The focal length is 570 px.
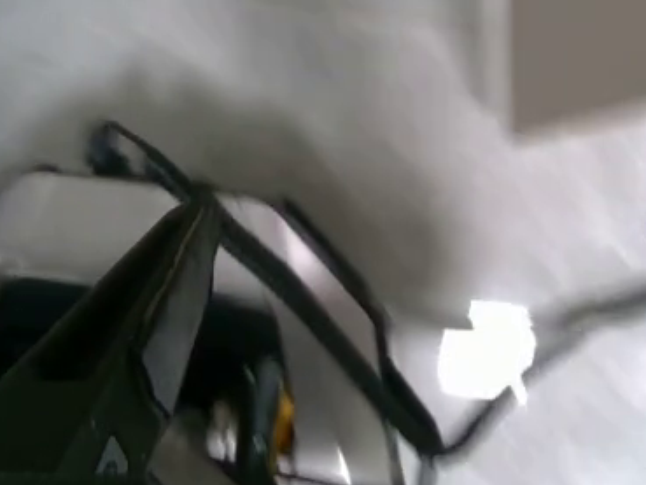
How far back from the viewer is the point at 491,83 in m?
0.681

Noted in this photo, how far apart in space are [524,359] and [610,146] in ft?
0.942

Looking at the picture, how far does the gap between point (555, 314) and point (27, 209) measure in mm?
575

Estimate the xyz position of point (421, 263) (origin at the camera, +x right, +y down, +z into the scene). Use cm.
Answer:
(12.6, 2.7, 72.6)

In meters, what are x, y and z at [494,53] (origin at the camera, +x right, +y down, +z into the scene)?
(0.210, -0.231, 0.675)

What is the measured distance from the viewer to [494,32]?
673mm

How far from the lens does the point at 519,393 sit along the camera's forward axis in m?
0.720

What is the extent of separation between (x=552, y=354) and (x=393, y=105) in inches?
14.69

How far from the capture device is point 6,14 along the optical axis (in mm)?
808

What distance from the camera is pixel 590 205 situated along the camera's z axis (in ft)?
2.202

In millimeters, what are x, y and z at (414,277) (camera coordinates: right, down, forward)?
(118, 45, 730)

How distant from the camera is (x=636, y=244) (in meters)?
0.664

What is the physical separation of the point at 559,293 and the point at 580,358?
8.7cm

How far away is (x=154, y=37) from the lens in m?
0.769

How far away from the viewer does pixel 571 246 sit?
0.682m

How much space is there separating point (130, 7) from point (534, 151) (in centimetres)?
55.0

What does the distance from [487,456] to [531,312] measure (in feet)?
0.655

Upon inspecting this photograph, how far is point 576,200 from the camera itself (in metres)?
0.675
